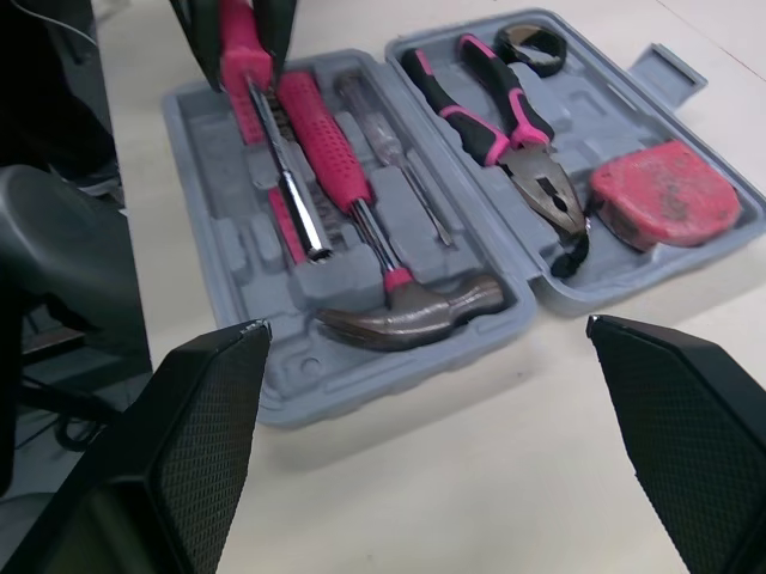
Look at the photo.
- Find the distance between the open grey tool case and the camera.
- 6.8 in.
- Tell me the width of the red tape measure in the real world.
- It's about 2.4 in across.
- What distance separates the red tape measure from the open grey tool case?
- Somewhere around 6.6 in.
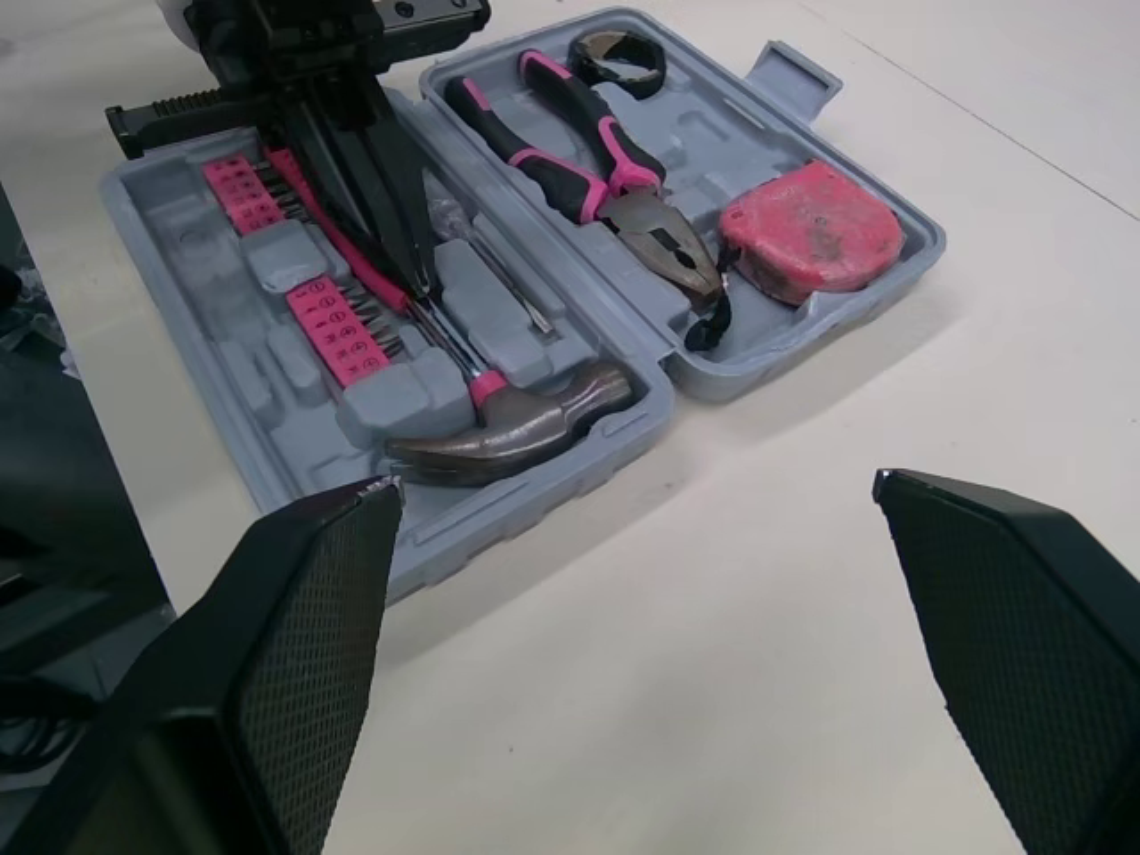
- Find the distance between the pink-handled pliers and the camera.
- 11.0 in.
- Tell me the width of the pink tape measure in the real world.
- It's about 2.4 in across.
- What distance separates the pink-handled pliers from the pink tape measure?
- Somewhere around 3.3 in.
